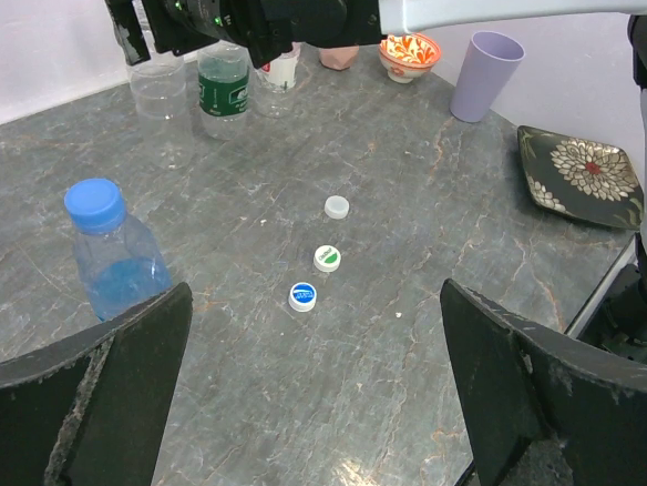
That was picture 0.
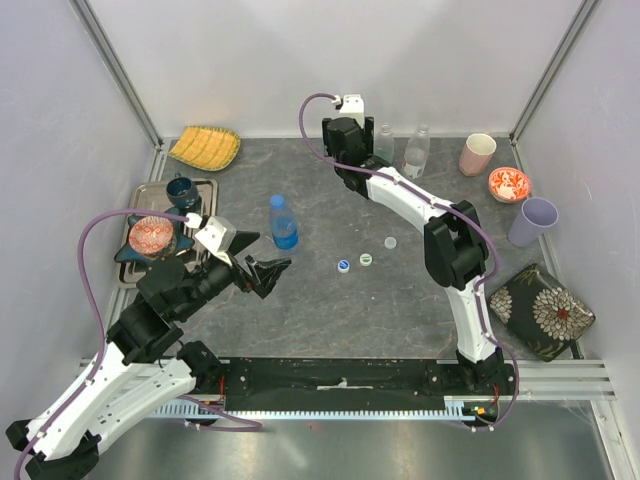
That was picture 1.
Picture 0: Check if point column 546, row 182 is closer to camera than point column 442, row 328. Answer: no
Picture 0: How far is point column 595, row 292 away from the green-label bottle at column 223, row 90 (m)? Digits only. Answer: 0.554
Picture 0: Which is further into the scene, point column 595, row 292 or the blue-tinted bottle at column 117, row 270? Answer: point column 595, row 292
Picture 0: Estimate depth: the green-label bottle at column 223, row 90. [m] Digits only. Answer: 0.557
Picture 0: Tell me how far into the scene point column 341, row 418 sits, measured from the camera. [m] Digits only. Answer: 0.424
